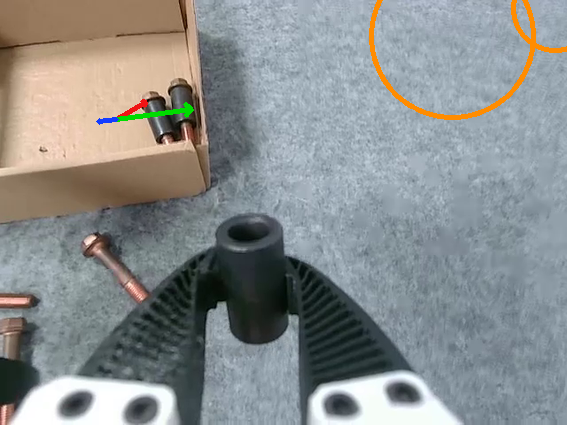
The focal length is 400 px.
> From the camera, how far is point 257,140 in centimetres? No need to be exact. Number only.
33
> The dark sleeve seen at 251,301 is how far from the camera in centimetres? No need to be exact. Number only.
12
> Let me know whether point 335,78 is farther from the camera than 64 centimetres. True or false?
false
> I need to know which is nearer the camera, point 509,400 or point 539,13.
point 509,400
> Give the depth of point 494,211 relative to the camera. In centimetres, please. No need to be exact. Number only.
31
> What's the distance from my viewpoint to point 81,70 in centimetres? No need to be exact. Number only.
35
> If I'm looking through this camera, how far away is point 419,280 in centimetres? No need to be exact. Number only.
28
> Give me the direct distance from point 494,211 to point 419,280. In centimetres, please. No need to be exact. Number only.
8
